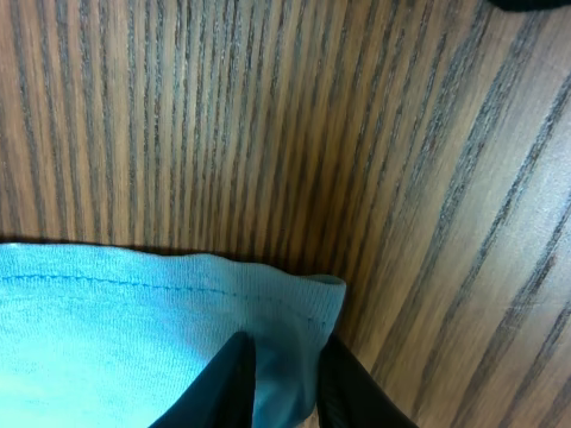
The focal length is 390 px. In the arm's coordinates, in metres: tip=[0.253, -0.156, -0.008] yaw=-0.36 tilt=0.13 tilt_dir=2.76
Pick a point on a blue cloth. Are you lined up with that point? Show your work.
Blue cloth: pixel (66, 334)
Going straight down, the gripper lands at: (282, 354)
Error right in the image ≈ -0.059 m
Error up in the image ≈ -0.002 m
Image right, in the arm's axes = (cos(yaw), sin(yaw)) = (cos(-0.36), sin(-0.36)) = (0.936, -0.352)
Image up, in the arm's axes = (-sin(yaw), cos(yaw)) = (0.352, 0.936)
Move = error right × image right + error up × image up = -0.059 × (0.936, -0.352) + (-0.002) × (0.352, 0.936) = (-0.056, 0.019) m
New position = tip + move = (0.253, -0.156) + (-0.056, 0.019) = (0.197, -0.137) m
Distance to move = √((-0.056)² + 0.019²) = 0.059 m
Lined up (within 0.02 m)? 0.059 ≥ 0.02, so no
